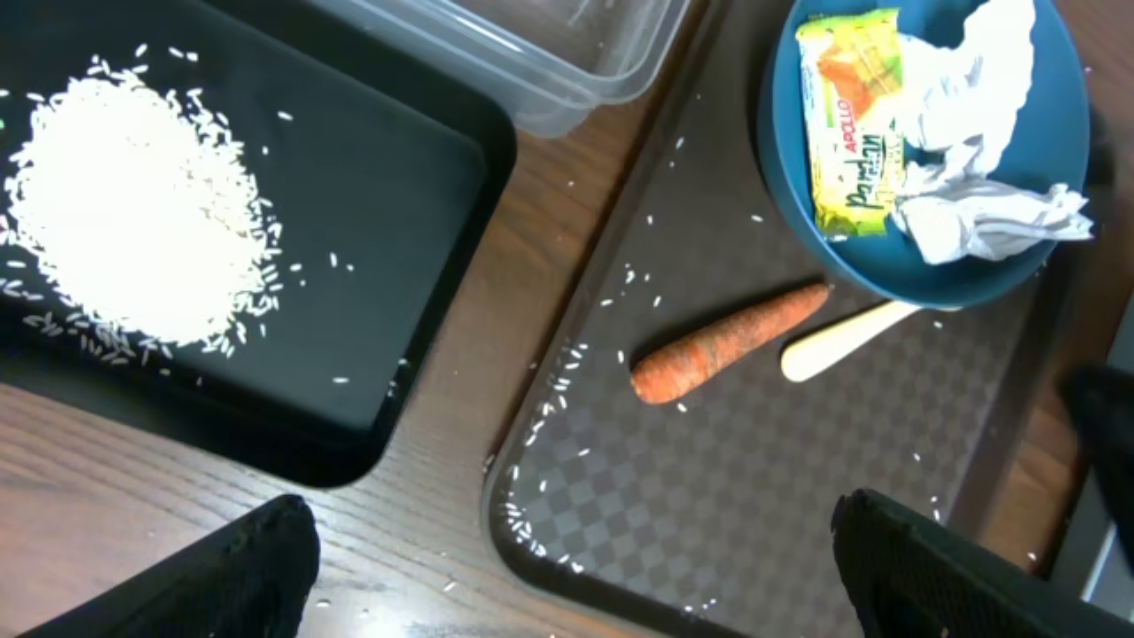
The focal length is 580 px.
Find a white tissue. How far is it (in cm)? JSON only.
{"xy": [982, 220], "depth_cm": 31.8}
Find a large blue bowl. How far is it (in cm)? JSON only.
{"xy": [879, 263], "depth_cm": 32.6}
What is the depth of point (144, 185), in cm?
25.7
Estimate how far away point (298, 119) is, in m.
0.272
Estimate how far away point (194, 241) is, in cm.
26.2
